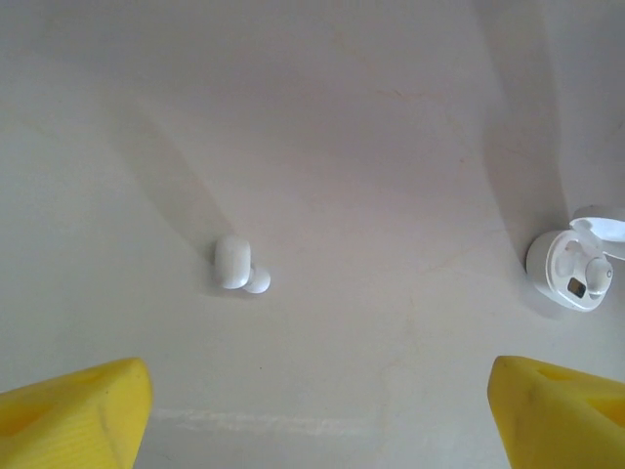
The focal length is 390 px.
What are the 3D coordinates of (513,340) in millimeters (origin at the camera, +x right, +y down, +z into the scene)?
(119, 63, 227)

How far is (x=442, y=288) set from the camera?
204 millimetres

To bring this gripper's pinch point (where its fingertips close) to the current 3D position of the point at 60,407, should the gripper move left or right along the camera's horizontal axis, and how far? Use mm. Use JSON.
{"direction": "left", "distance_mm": 47}

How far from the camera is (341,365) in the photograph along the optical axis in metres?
0.183

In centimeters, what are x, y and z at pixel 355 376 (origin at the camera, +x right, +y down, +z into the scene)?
(2.1, 6.9, 18.6)

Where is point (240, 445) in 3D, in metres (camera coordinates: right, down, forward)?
(-0.031, 0.091, 0.165)

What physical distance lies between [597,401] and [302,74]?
0.500 feet

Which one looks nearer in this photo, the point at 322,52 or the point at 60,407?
the point at 60,407

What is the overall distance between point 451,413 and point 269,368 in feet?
0.368

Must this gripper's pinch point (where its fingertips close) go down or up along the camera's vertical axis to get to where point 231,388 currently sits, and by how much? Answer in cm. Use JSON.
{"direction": "down", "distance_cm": 3.1}

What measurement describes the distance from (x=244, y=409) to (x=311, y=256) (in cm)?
7.2

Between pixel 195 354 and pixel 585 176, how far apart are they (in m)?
0.257

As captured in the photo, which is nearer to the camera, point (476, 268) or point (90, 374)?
point (90, 374)

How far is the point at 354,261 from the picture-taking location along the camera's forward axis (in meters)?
0.183

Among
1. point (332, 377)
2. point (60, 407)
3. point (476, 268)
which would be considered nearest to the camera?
point (60, 407)

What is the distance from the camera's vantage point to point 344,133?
178 millimetres

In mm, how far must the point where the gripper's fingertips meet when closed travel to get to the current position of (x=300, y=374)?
86

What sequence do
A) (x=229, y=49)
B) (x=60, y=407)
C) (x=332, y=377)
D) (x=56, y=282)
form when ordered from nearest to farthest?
(x=60, y=407) → (x=56, y=282) → (x=229, y=49) → (x=332, y=377)

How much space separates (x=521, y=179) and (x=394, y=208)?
9.1 centimetres

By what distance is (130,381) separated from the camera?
8.5 centimetres

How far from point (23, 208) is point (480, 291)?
0.216 meters

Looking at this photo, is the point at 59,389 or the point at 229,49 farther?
the point at 229,49

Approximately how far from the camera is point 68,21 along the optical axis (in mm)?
135

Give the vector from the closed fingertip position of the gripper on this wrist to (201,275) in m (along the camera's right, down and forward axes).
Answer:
(-0.047, -0.018, 0.062)

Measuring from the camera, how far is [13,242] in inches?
5.16

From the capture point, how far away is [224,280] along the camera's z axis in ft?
0.494

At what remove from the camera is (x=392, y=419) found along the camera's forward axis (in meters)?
0.195
